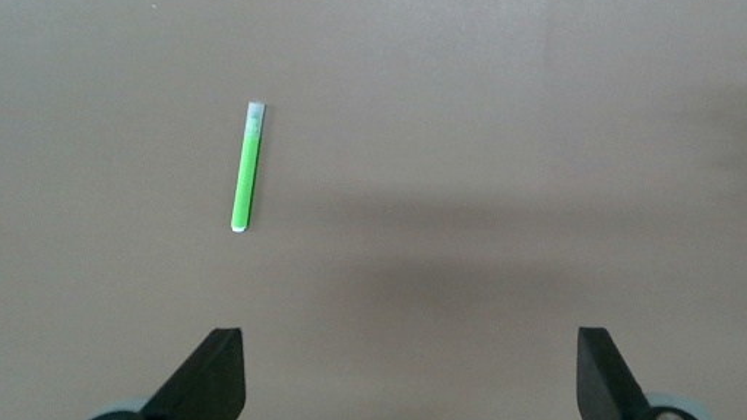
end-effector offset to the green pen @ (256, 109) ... left by 17.9 cm; up by 4.4 cm; forward by 40.1 cm
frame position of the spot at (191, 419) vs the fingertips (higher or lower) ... lower
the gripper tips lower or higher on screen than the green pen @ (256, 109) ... lower
